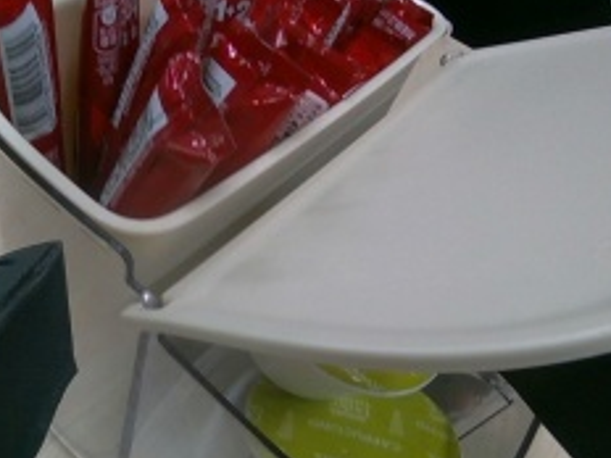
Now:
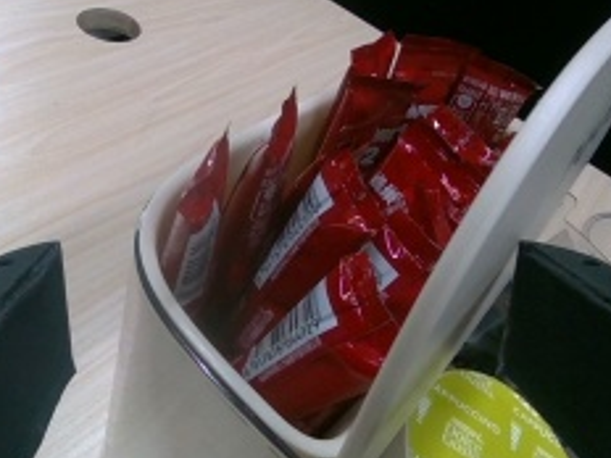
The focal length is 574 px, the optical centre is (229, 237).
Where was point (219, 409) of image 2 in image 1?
[43, 209]
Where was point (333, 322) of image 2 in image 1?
[163, 120]
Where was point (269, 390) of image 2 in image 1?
[117, 213]
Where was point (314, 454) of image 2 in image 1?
[126, 231]
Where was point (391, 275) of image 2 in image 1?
[228, 84]
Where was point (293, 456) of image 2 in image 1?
[107, 237]
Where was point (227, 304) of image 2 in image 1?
[94, 155]
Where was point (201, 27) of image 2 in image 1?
out of view
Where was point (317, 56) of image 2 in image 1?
out of view
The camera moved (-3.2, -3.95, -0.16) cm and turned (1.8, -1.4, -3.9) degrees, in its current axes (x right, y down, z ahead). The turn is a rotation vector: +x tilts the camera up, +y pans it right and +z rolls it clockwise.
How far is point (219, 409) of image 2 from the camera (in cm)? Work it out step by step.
Match in image 1: (43, 209)
Lens distortion: small
Corrected for the turn = (43, 209) rotated by (-1.8, 1.4, 3.9) degrees = (60, 215)
Shift in y = 215 - 409 = -194 px
Pixels from centre = 215 - 237 = -22 px
Depth = (focal length · move down - pixels from centre · move ahead) / shift = (574 · (-3.95) - (-22) · (-0.16)) / (-194) = (-2267.3 - 3.52) / (-194) = -2270.82 / (-194) = 11.7 cm
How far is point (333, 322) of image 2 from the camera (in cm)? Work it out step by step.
Match in image 1: (163, 120)
Lens distortion: small
Corrected for the turn = (163, 120) rotated by (-1.8, 1.4, 3.9) degrees = (185, 135)
Shift in y = 135 - 322 = -187 px
Pixels from centre = 135 - 237 = -102 px
Depth = (focal length · move down - pixels from centre · move ahead) / shift = (574 · (-3.95) - (-102) · (-0.16)) / (-187) = (-2267.3 - 16.32) / (-187) = -2283.62 / (-187) = 12.2 cm
